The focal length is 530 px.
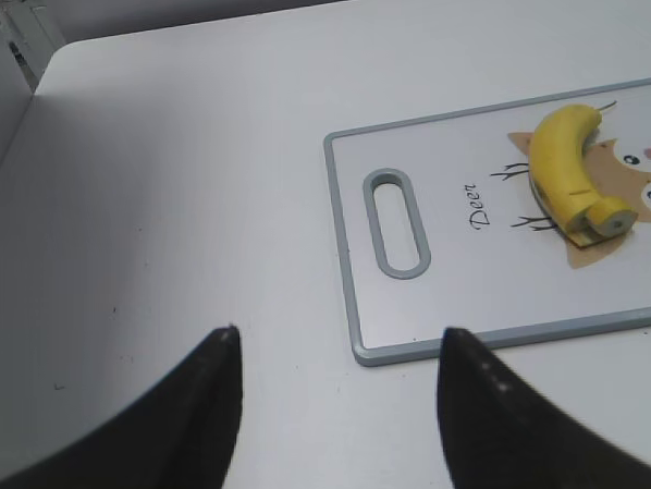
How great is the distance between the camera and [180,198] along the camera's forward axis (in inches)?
17.98

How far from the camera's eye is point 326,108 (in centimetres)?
50.9

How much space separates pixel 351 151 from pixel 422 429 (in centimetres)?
24.0

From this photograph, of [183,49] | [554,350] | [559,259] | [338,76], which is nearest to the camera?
[554,350]

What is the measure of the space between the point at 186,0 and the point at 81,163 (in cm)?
27.2

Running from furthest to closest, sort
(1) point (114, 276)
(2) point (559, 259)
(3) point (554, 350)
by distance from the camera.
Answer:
(1) point (114, 276) → (2) point (559, 259) → (3) point (554, 350)

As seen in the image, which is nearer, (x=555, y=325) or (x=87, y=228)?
(x=555, y=325)

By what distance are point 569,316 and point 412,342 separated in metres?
0.105

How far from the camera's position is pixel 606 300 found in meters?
0.357

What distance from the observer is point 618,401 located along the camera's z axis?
1.059 ft

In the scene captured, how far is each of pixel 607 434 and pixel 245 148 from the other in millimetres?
352

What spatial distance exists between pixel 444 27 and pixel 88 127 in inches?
15.01

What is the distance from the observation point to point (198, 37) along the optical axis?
0.604 metres

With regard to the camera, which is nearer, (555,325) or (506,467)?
(506,467)

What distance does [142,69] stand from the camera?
0.576m

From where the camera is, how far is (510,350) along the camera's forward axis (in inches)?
13.72

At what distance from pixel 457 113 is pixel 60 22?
500 millimetres

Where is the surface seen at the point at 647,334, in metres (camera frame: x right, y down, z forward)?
(0.205, 0.058, 0.346)

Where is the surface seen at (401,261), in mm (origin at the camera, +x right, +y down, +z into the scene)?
(55, 13, 392)

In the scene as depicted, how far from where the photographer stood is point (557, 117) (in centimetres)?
42.5

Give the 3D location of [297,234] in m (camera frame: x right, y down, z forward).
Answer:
(-0.022, -0.008, 0.421)

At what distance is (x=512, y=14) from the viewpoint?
0.571m

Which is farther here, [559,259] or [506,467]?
[559,259]
